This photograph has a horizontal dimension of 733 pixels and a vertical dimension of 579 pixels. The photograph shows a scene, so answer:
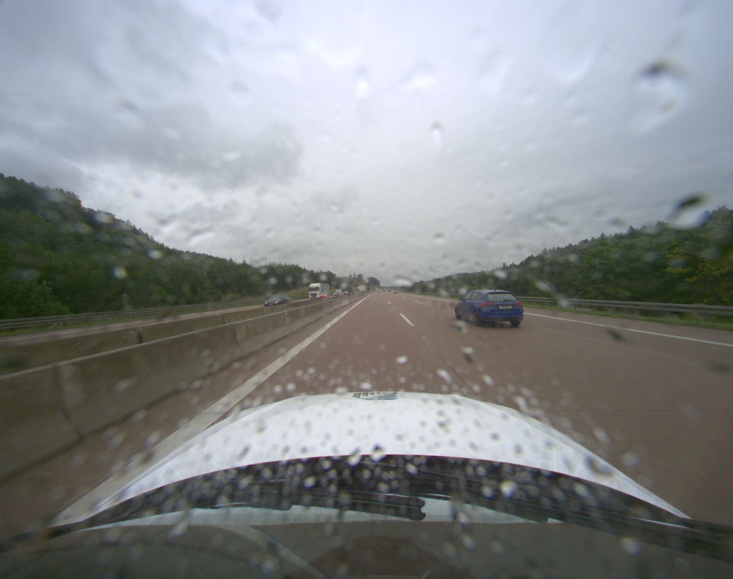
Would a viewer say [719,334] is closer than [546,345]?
No

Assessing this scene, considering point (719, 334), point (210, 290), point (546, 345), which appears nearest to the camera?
point (546, 345)

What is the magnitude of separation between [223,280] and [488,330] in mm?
70825

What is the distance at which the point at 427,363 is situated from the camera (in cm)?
547

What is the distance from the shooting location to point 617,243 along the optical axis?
1915 inches

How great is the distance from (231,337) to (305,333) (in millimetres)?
3827

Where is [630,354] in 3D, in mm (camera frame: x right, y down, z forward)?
(5680, 1443, 6013)

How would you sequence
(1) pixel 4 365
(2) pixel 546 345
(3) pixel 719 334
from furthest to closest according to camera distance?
(3) pixel 719 334 → (2) pixel 546 345 → (1) pixel 4 365

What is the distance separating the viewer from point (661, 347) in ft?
21.8

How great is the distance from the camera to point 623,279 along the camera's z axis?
41737mm

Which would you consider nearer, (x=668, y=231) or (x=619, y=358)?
(x=619, y=358)

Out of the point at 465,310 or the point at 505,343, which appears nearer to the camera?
the point at 505,343

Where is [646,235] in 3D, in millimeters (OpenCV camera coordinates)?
(46155, -8603, 46041)

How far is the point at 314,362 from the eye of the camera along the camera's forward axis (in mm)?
5736

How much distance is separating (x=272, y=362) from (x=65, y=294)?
48.1 m

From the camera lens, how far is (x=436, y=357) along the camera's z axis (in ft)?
19.8

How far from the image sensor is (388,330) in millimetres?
10063

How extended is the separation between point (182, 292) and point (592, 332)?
202 ft

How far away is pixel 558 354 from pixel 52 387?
8.12 m

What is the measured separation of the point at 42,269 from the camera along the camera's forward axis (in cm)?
3554

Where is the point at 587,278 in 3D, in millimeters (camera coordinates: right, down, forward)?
(35321, -1545, 44796)

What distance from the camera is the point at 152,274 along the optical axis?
158ft

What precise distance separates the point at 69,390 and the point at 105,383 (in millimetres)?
382
